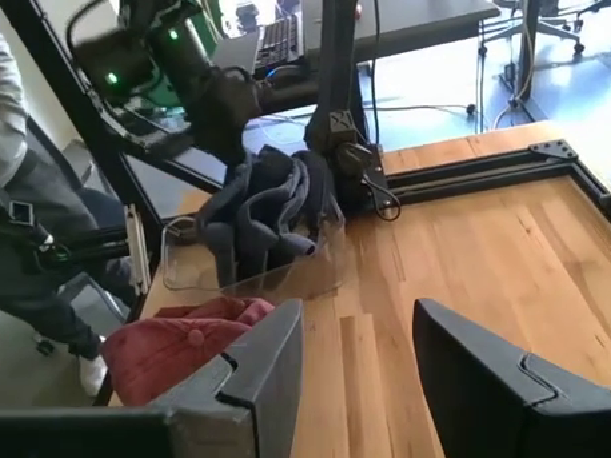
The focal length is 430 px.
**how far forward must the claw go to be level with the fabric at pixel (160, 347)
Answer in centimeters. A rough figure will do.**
Close to 27 cm.

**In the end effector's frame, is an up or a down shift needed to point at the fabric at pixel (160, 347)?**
Go down.

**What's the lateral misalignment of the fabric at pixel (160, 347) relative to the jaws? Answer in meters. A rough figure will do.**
Roughly 0.17 m left.

